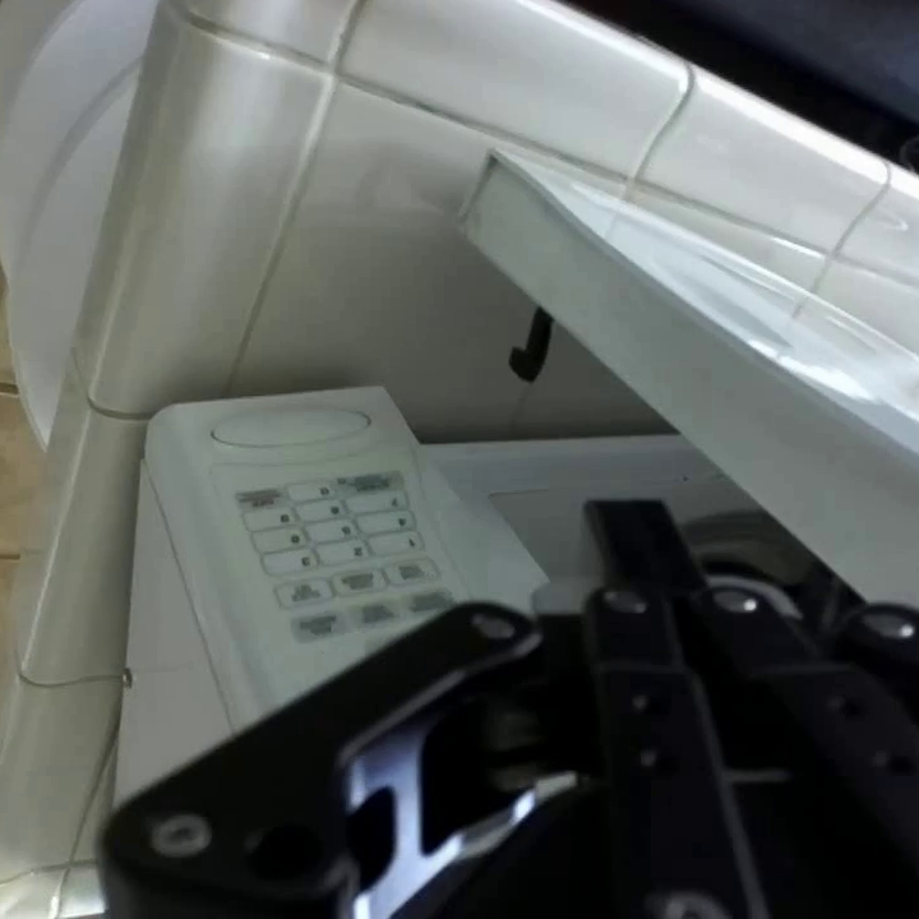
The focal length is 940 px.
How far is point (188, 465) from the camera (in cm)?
34.8
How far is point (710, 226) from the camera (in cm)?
47.1
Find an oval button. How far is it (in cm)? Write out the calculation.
Location: (301, 425)
Endpoints: (212, 432), (369, 423)
Span in the image = sqrt((369 - 212)^2 + (432 - 423)^2) = 157 px
True span: about 6.3 cm
Distance from the camera = focal length * true span / span in the image = 940 * 6.3 / 157 = 37.7 cm
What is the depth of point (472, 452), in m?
0.46
